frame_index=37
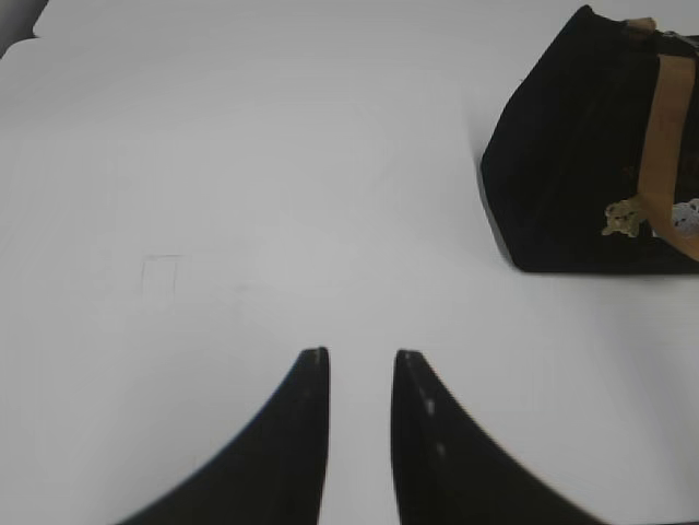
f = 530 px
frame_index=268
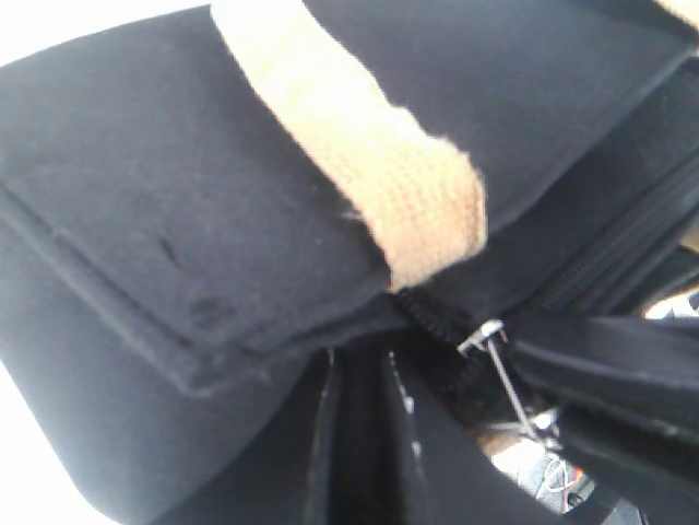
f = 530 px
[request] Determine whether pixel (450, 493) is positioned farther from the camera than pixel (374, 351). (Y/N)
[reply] N
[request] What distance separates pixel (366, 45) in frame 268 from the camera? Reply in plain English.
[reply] I'd estimate 150 millimeters.
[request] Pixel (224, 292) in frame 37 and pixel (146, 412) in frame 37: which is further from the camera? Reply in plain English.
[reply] Pixel (224, 292) in frame 37 is further.
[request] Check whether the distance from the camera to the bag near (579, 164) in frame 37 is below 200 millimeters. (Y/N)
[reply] N
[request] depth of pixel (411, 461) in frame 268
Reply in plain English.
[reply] Depth: 76 millimeters.
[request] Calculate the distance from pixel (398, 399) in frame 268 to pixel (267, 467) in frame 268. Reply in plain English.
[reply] It comes to 28 millimeters.
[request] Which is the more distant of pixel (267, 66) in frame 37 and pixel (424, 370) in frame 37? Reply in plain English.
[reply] I think pixel (267, 66) in frame 37.
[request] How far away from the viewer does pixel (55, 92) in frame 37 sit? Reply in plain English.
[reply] Pixel (55, 92) in frame 37 sits about 478 millimeters away.
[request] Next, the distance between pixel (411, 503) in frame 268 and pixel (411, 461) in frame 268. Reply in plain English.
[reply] About 10 millimeters.
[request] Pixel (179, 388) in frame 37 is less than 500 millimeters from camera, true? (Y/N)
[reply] Y
